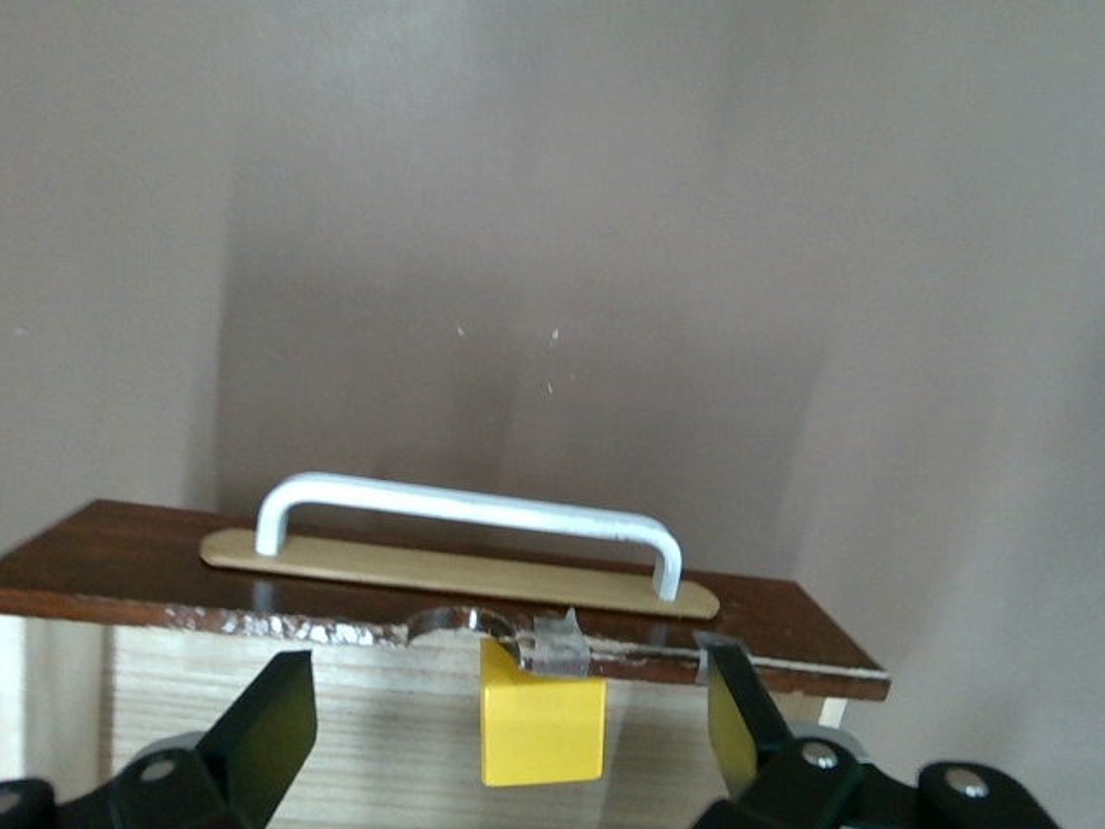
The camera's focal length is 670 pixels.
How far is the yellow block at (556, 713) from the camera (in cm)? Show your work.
Actual span ≈ 4.6 cm
Endpoints: (482, 712), (603, 715)
Span in the image = √((603 - 482)² + (715 - 712)²) = 121 px
Distance from the camera = focal length × actual span / span in the image = 670 × 4.6 / 121 = 25.5 cm
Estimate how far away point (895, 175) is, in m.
0.381
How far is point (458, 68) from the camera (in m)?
0.340
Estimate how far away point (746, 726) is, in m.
0.117
